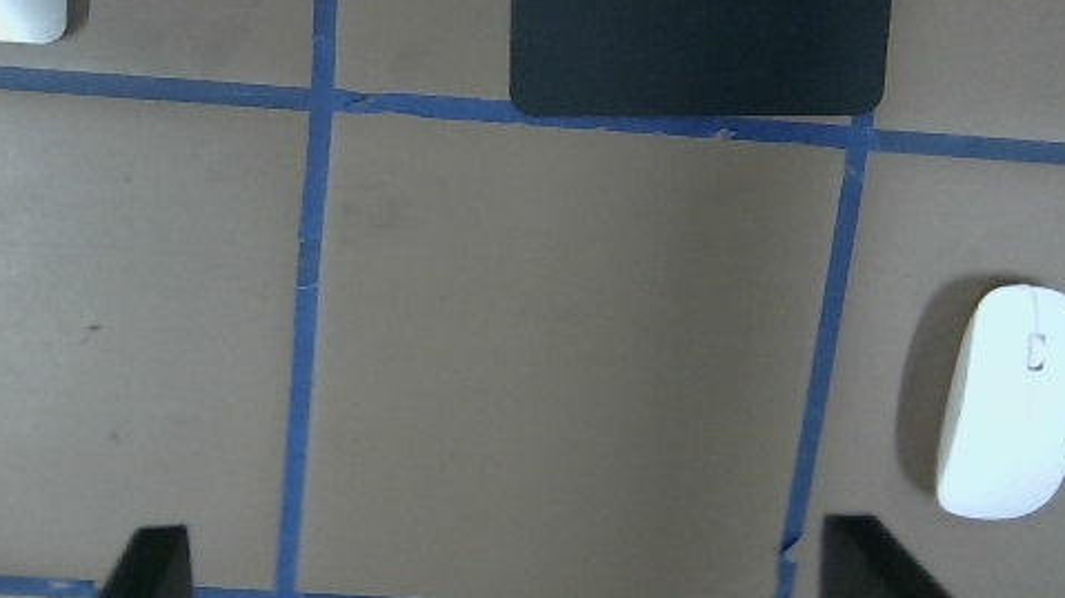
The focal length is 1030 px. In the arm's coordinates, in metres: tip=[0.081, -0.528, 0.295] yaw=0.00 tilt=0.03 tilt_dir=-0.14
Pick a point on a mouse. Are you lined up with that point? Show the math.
Mouse: at (1012, 421)
Where the gripper would land: (429, 224)
Error right in the image ≈ 0.261 m
Error up in the image ≈ -0.098 m
Image right, in the arm's axes = (cos(yaw), sin(yaw)) = (cos(0.00), sin(0.00)) = (1.000, 0.000)
Image up, in the arm's axes = (-sin(yaw), cos(yaw)) = (0.000, 1.000)
Move = error right × image right + error up × image up = 0.261 × (1.000, 0.000) + (-0.098) × (0.000, 1.000) = (0.261, -0.098) m
Goal = tip + move = (0.081, -0.528) + (0.261, -0.098) = (0.342, -0.626) m
Distance to move = √(0.261² + (-0.098)²) = 0.279 m
Lined up (within 0.02 m)? 0.279 ≥ 0.02, so no
